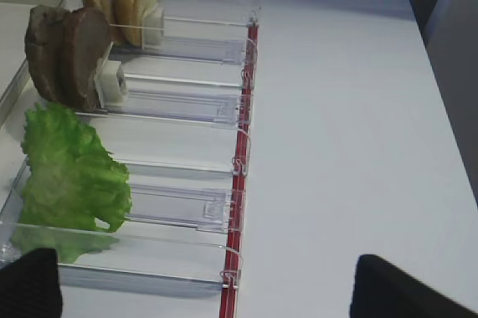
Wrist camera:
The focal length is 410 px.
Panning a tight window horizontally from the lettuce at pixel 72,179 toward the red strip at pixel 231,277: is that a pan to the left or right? right
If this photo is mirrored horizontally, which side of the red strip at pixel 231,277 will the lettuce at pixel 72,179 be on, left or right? right
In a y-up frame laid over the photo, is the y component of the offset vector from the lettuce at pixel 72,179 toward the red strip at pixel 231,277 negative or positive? negative
